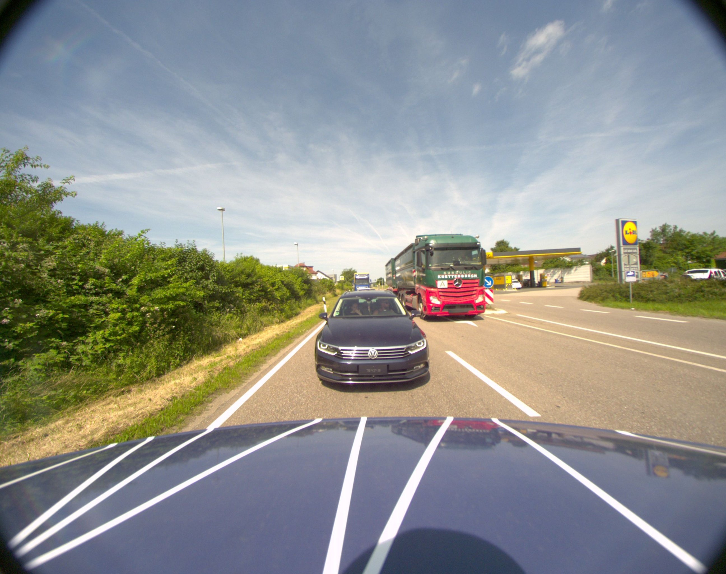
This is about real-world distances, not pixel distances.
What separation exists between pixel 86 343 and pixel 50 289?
1.38 m

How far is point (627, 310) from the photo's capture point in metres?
13.0

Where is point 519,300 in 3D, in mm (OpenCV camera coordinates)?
(13037, 921, 21455)

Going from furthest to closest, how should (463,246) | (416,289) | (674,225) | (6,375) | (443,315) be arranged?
(674,225)
(443,315)
(416,289)
(463,246)
(6,375)

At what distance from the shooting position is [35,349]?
502cm

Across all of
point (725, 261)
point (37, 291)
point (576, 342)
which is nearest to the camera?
point (37, 291)

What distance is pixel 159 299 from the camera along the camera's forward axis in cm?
666

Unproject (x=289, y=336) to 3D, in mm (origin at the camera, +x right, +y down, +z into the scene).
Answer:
(-2558, 1580, 8661)

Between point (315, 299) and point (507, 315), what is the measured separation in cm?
1932

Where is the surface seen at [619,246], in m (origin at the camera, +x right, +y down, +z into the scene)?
(19.52, -3.31, 19.47)

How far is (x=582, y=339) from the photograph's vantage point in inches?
283

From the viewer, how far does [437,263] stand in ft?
40.4

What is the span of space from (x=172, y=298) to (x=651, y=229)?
293 feet

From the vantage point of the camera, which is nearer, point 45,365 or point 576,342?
point 45,365

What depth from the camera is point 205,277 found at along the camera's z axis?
10.7 meters

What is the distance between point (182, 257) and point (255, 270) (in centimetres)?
471

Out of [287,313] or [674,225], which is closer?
[287,313]

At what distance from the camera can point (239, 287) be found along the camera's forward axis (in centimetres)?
1380

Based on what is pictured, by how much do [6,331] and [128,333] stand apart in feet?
5.72

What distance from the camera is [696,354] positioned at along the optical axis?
554 cm

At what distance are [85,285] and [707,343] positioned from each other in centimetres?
1552

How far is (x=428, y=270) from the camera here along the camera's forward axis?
11.0 metres

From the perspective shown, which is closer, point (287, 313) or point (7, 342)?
point (7, 342)
